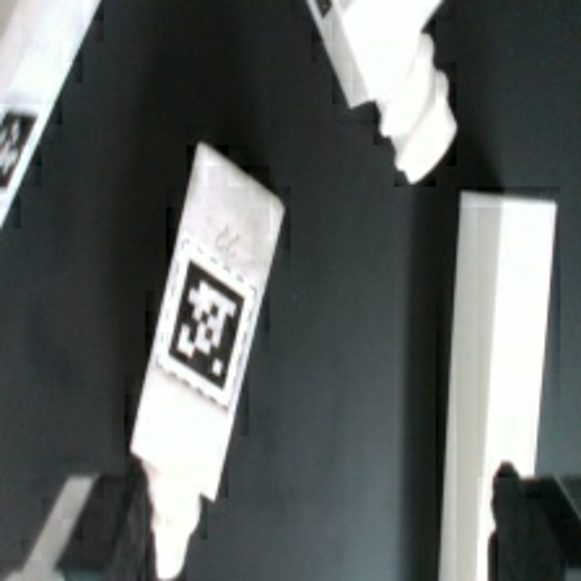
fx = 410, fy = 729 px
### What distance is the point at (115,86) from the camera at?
About 15.6cm.

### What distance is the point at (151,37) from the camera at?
About 15.5cm.

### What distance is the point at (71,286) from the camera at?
About 16.2cm.

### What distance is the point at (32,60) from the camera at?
About 13.0cm.

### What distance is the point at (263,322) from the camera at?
About 17.1cm.

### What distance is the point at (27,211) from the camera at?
About 15.7cm.

